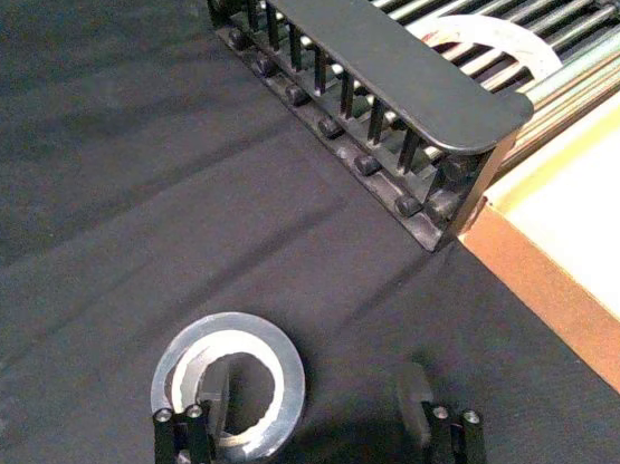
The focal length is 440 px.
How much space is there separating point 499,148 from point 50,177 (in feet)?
0.777

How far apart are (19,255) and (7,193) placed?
4.5 cm

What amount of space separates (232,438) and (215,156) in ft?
0.508

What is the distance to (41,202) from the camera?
9.54 inches

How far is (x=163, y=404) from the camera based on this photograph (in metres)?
0.177

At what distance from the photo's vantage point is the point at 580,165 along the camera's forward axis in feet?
0.791

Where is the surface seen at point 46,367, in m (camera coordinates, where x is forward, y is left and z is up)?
(0.196, 0.121, -0.062)

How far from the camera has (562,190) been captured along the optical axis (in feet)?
0.767

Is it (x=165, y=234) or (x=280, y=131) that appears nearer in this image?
(x=165, y=234)

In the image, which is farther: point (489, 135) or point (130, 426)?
point (130, 426)

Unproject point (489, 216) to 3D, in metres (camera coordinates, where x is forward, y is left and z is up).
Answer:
(0.192, -0.078, 0.006)

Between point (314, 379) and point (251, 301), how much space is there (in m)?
0.047

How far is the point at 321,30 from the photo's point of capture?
0.563ft

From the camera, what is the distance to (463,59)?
27.6 centimetres

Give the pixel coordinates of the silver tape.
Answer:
(229, 379)

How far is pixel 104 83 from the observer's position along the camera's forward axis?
289 millimetres

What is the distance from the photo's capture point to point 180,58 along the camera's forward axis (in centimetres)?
29.8
